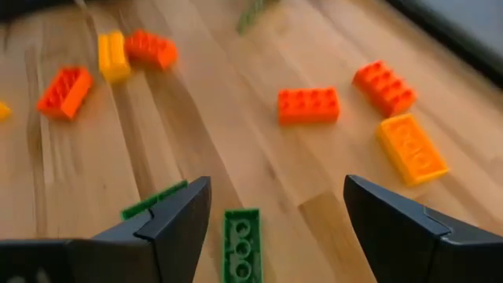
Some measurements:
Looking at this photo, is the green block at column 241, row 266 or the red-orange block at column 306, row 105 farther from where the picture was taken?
The red-orange block.
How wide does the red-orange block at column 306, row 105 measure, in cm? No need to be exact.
4 cm.
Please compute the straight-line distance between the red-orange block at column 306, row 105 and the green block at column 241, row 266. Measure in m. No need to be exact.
0.17 m.
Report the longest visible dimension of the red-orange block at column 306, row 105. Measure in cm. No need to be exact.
6 cm.
